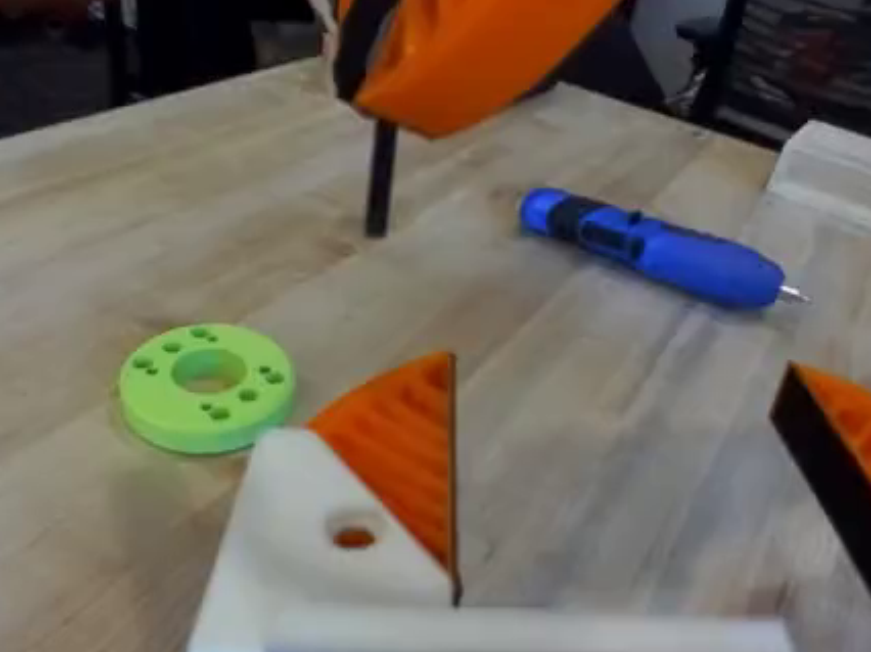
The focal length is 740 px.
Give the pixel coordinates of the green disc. (209,385)
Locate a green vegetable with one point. green vegetable not found
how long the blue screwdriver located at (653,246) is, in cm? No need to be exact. 22 centimetres
